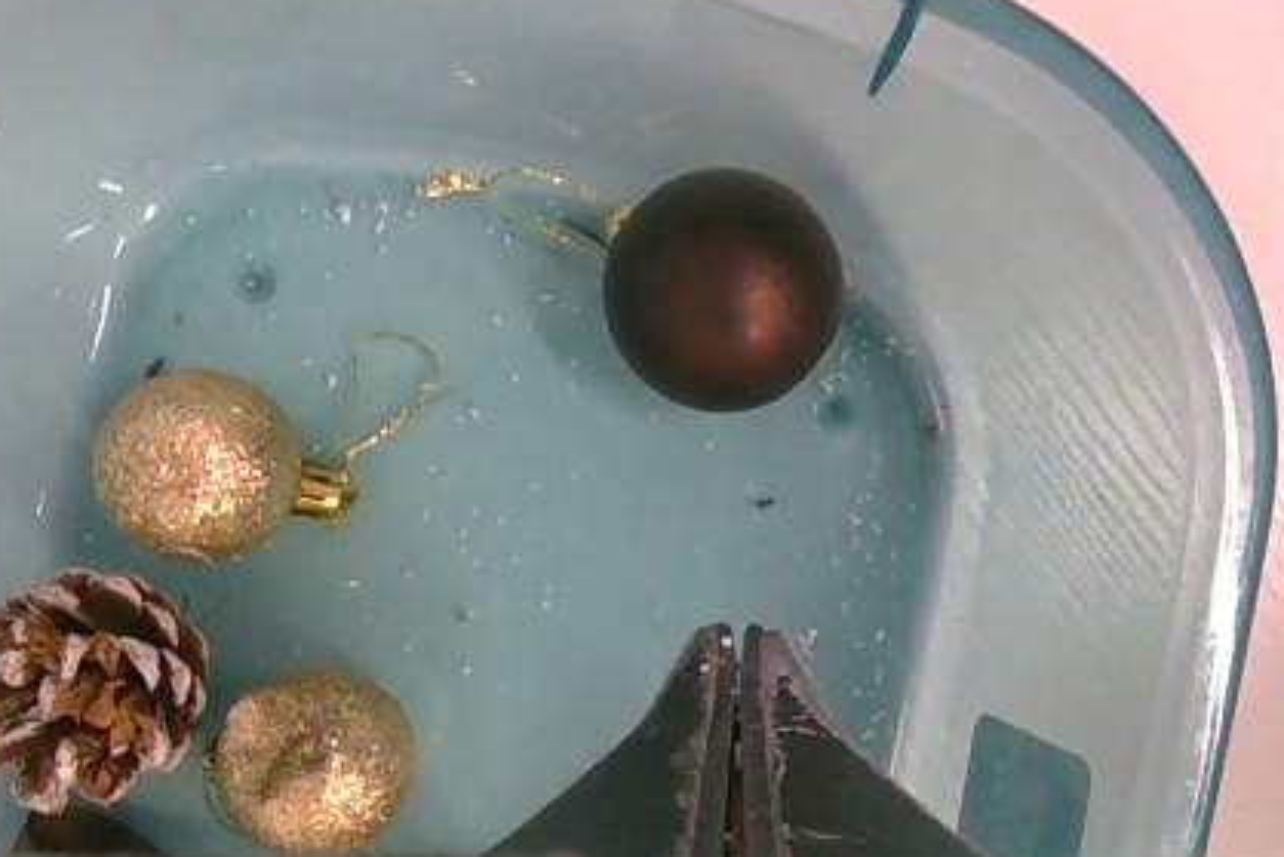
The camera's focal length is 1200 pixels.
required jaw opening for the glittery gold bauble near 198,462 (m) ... 0.036
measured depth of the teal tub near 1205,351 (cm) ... 19.7
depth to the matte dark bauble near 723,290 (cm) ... 22.1
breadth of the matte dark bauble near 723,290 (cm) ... 4.6
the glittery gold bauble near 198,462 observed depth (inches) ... 8.9
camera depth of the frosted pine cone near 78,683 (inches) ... 8.6
